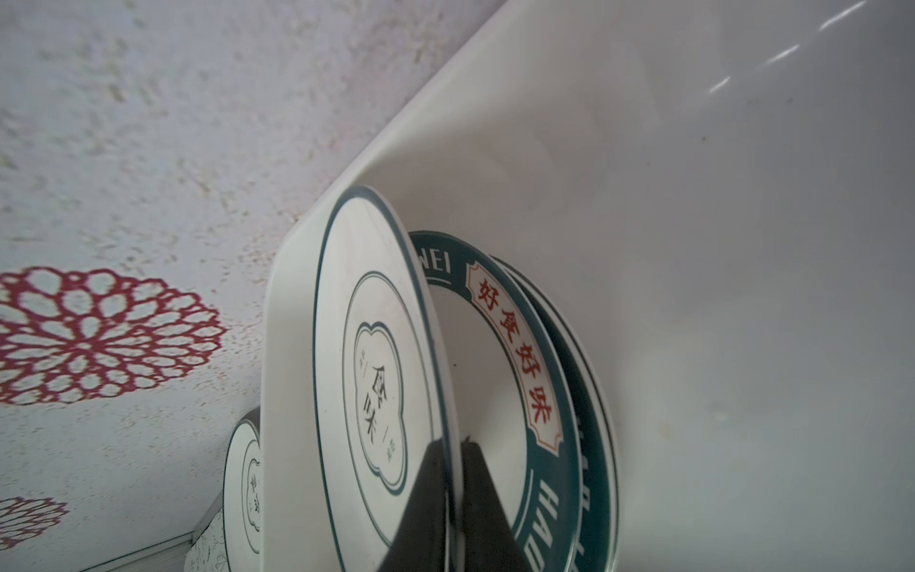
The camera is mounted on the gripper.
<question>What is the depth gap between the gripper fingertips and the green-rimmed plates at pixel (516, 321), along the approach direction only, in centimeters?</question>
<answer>4.2cm ahead.</answer>
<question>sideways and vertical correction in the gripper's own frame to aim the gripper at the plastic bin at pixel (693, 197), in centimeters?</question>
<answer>The in-plane displacement from the gripper axis to the plastic bin at pixel (693, 197) amounts to 8.9cm right and 6.0cm up.</answer>
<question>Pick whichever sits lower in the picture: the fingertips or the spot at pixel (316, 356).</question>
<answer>In the picture, the fingertips appear lower than the spot at pixel (316, 356).</answer>
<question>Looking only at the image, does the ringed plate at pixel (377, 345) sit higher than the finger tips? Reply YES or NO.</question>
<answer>YES.</answer>
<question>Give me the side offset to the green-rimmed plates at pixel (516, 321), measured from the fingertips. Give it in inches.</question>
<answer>Roughly 1.0in right for the green-rimmed plates at pixel (516, 321).</answer>
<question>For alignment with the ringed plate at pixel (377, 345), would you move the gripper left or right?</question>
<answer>I'd say left.</answer>
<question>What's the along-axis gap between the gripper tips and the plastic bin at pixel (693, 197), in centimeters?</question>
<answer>Roughly 5.5cm.</answer>
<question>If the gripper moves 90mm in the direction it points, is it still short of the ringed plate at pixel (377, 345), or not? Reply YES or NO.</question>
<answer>NO</answer>
